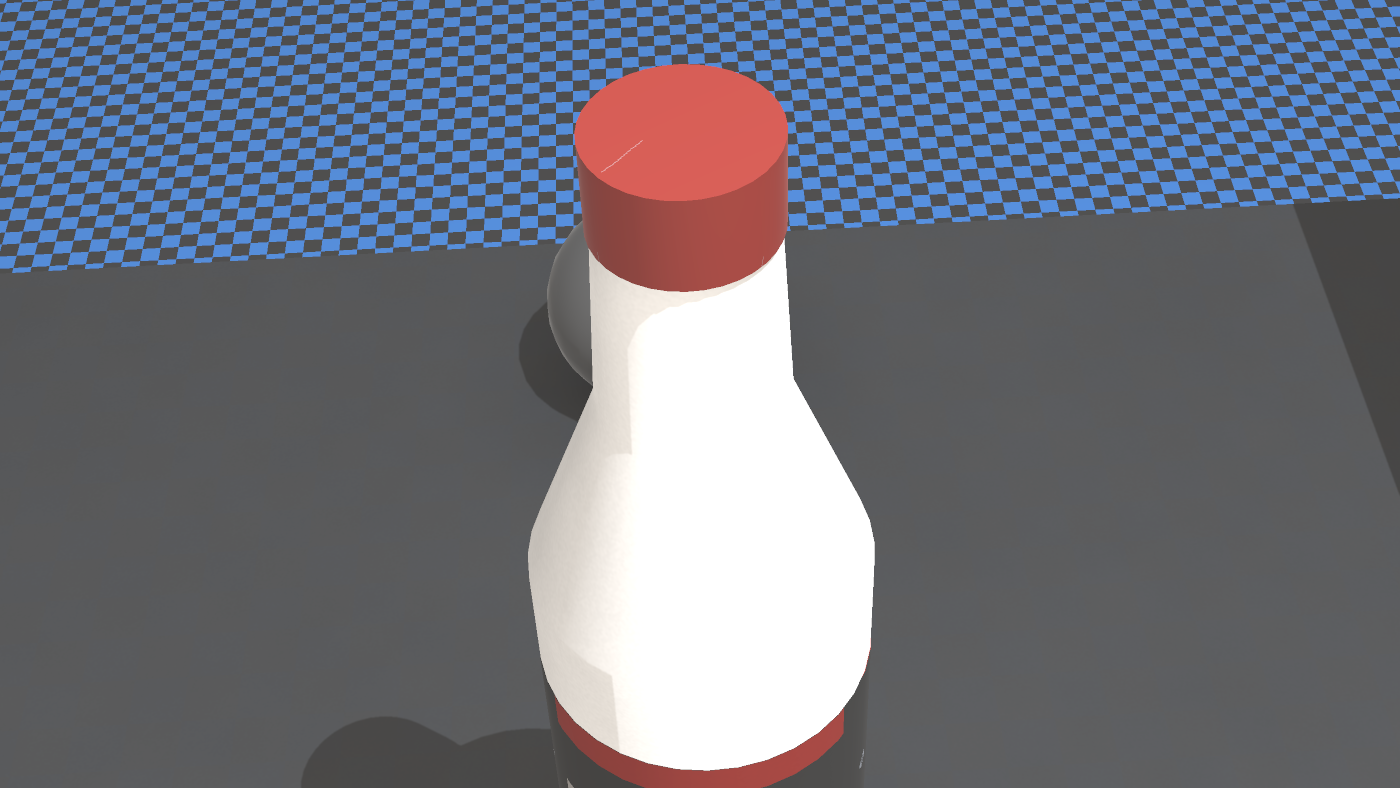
Pixel column 355, row 244 and the bottle seen at column 697, row 472 sit about 1437 millimeters from each other.
As far as I can tell, the bottle seen at column 697, row 472 is 318 millimeters from the camera.
From pixel column 639, row 459 to pixel column 189, row 488 it is 267 millimeters.
The camera sees pixel column 72, row 66 at a depth of 1898 millimeters.
The depth of pixel column 574, row 309 is 538 millimeters.
In camera coordinates, pixel column 1371, row 137 has a depth of 1774 millimeters.
For pixel column 639, row 459 versus pixel column 355, row 244, closer to the camera is pixel column 639, row 459.
Relative to the camera, pixel column 189, row 488 sits at a depth of 554 millimeters.
